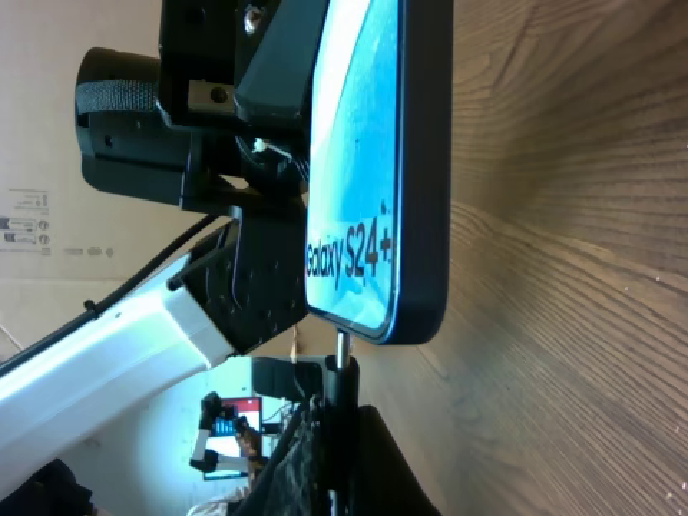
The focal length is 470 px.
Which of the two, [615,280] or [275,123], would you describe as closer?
[275,123]

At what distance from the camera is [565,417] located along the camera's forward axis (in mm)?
268

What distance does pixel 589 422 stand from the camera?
249mm

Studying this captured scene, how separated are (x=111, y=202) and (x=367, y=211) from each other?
0.80 meters

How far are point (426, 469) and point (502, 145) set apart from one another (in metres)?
0.35

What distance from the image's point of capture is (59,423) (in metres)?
0.26

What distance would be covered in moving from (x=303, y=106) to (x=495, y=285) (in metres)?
0.26

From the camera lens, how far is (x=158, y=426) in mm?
3478

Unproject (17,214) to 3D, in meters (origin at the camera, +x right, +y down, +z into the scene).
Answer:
(-0.516, -0.069, 0.737)

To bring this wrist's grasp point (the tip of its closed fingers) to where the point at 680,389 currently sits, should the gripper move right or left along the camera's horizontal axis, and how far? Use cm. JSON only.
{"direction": "right", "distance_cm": 14.2}

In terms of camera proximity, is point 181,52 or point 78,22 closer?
point 181,52

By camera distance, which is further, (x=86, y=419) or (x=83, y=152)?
(x=86, y=419)

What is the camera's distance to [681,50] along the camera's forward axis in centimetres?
19.2

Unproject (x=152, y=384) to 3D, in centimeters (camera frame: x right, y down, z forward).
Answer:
(-10.7, 7.1, 26.0)

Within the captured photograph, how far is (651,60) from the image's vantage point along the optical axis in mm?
208

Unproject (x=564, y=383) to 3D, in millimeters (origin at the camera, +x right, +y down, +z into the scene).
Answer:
(129, 74, 269)

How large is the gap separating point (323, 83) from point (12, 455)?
0.28 metres

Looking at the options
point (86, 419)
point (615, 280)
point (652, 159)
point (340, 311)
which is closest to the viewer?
point (340, 311)

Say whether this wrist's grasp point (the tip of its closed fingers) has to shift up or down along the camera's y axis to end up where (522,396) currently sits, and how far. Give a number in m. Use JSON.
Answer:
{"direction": "down", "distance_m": 0.060}

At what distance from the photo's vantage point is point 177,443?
3.51 metres

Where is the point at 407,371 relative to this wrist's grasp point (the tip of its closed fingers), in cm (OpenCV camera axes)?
(7.7, 10.4, 46.9)

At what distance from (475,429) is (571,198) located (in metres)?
0.21

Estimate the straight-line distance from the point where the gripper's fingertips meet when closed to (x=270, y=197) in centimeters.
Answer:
16.1

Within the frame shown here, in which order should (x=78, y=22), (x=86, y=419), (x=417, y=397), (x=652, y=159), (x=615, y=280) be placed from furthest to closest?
(x=78, y=22) > (x=417, y=397) > (x=86, y=419) > (x=615, y=280) > (x=652, y=159)

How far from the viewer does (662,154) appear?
0.663ft

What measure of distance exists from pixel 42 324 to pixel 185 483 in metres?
3.31

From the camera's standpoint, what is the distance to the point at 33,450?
263 millimetres
